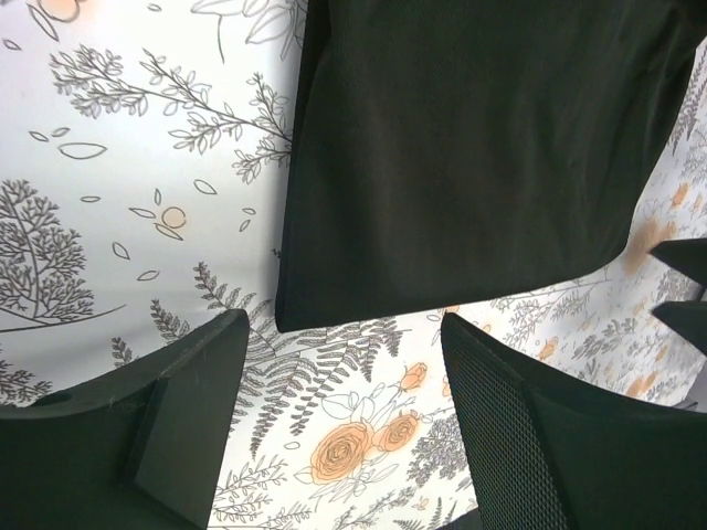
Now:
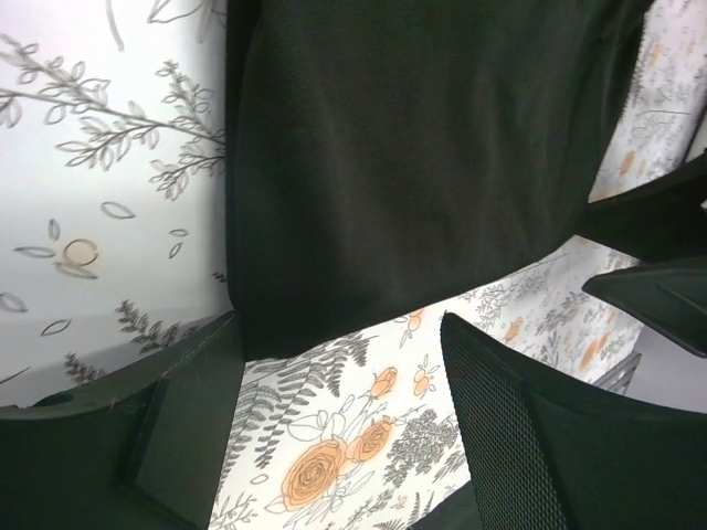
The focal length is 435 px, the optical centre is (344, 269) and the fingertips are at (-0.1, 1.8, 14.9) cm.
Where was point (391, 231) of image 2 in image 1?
[427, 230]
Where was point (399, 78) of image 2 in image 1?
[443, 96]
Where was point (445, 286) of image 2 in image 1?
[474, 288]
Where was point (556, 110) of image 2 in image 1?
[597, 137]
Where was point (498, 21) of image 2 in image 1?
[539, 51]
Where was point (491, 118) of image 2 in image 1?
[528, 139]
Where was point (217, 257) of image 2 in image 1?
[276, 236]
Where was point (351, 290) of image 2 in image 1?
[384, 279]
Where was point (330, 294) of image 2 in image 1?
[368, 278]
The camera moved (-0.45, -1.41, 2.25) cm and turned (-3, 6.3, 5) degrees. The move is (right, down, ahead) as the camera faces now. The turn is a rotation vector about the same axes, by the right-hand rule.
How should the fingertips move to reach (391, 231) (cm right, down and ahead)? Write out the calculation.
Match in image 1: (427, 230)
Lens distortion: small
Without the rotation = (427, 230) rotated by (3, -6.3, -5) degrees = (374, 203)
Shift in y = 203 - 231 = -28 px
Pixels from centre = 203 - 269 = -66 px
Depth = (focal length × move down - pixels from centre × move ahead) / shift = (435 × (-1.41) - (-66) × 2.25) / (-28) = (-613.35 - (-148.5)) / (-28) = -464.85 / (-28) = 16.6 cm
Right of the camera = (x - centre x) × depth / focal length = (391 - 344) × 16.6 / 435 = 1.8 cm
Down from the camera = (y - centre y) × depth / focal length = (231 - 269) × 16.6 / 435 = -1.5 cm
From the fingertips = (right, down, depth) - fingertips = (1.8, -1.5, 16.6) - (-0.1, 1.8, 14.9) = (1.9, -3.3, 1.7) cm
Between the fingers? no
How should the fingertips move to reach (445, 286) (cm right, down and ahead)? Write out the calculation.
Match in image 1: (474, 288)
Lens distortion: small
Without the rotation = (474, 288) rotated by (3, -6.3, -5) degrees = (424, 256)
Shift in y = 256 - 286 = -30 px
Pixels from centre = 256 - 269 = -13 px
Depth = (focal length × move down - pixels from centre × move ahead) / shift = (435 × (-1.41) - (-13) × 2.25) / (-30) = (-613.35 - (-29.25)) / (-30) = -584.1 / (-30) = 19.5 cm
Right of the camera = (x - centre x) × depth / focal length = (445 - 344) × 19.5 / 435 = 4.5 cm
Down from the camera = (y - centre y) × depth / focal length = (286 - 269) × 19.5 / 435 = 0.8 cm
From the fingertips = (right, down, depth) - fingertips = (4.5, 0.8, 19.5) - (-0.1, 1.8, 14.9) = (4.6, -1.0, 4.6) cm
Between the fingers? no
